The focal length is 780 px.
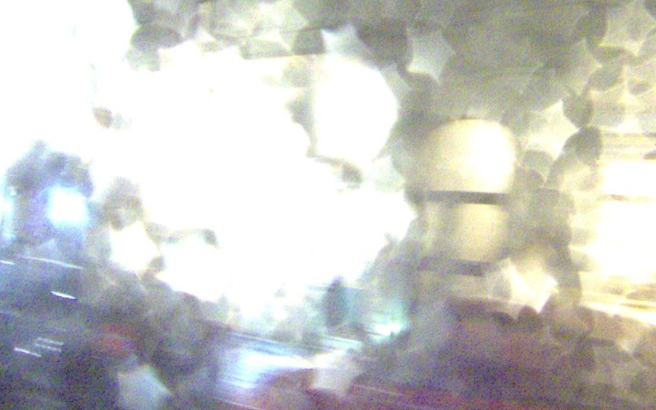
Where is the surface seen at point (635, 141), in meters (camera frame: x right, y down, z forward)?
(3.84, -0.74, 9.77)

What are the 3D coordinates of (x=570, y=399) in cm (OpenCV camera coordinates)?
(120, 92, 377)

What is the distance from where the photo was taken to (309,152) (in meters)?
12.8

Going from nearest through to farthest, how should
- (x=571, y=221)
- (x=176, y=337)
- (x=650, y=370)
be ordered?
1. (x=650, y=370)
2. (x=176, y=337)
3. (x=571, y=221)

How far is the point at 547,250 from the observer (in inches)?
406

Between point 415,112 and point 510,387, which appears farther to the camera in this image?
point 415,112

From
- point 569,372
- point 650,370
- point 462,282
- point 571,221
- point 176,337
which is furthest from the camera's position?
point 462,282

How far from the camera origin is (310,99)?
12.8 meters

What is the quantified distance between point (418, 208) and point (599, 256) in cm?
291

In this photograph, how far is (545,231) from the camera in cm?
1038

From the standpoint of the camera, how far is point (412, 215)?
38.7 feet

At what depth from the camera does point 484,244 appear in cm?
1356

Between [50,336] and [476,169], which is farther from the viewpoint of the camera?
[476,169]

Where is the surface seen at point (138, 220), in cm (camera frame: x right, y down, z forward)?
(-377, 32, 1568)

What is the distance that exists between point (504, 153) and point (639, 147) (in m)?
1.92

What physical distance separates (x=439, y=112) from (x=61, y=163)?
10.1 meters

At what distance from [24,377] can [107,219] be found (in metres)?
9.99

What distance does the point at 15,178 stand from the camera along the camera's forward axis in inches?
707

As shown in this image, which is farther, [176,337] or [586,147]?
[586,147]

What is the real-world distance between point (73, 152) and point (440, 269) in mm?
9596

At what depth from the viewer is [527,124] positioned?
35.3ft

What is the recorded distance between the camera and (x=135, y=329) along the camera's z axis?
20.5 ft

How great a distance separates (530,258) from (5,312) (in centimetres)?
661
